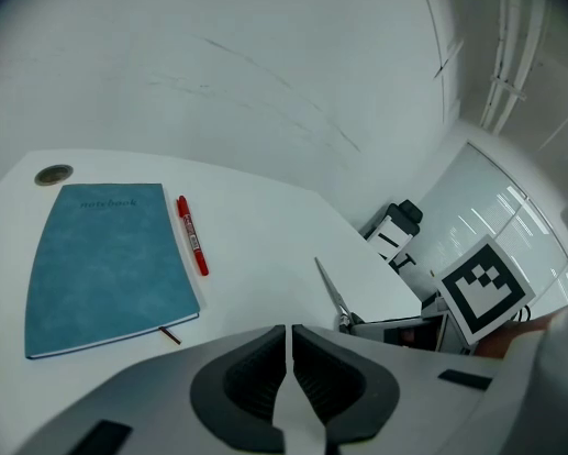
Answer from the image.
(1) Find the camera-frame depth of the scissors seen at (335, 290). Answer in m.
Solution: about 0.249 meters
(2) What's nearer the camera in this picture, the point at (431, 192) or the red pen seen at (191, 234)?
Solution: the red pen seen at (191, 234)
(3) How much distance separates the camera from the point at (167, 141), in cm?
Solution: about 45.0 centimeters
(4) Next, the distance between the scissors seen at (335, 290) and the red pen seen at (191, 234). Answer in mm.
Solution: about 226 millimeters
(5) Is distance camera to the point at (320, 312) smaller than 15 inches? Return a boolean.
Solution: true
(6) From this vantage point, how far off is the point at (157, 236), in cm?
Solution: about 15.4 centimeters
